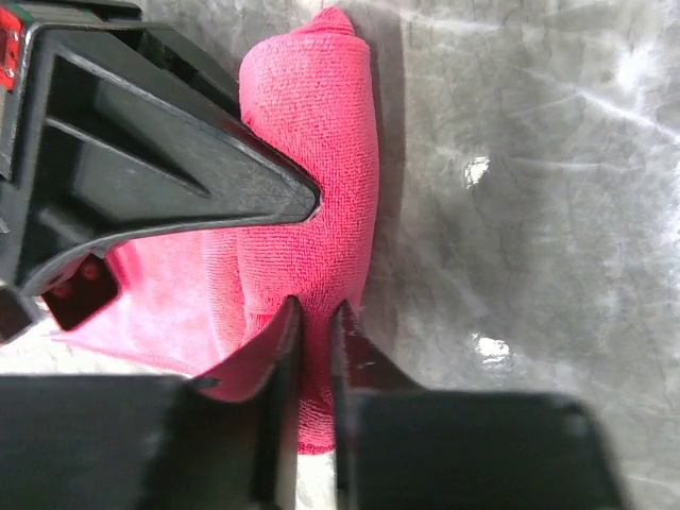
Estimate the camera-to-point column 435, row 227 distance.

14.3 cm

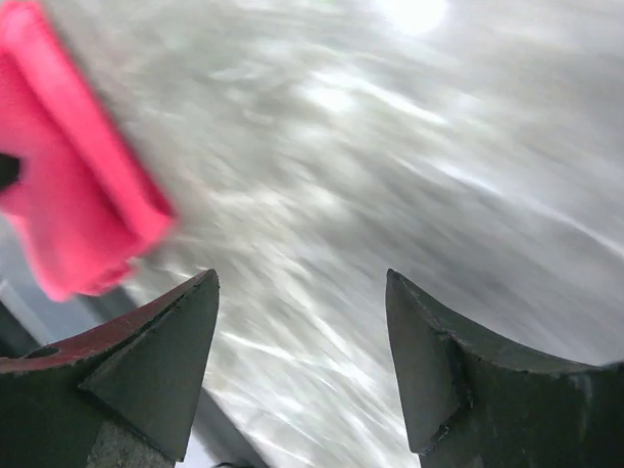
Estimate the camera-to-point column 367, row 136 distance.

13.6 cm

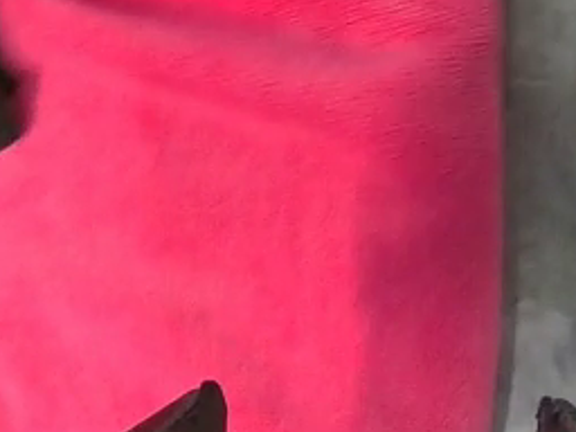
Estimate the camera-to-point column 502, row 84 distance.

19.5 cm

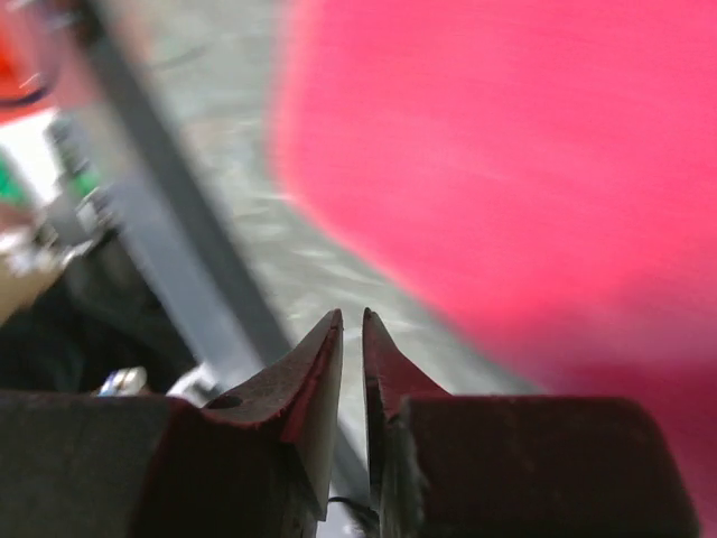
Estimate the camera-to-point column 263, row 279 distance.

28.0 cm

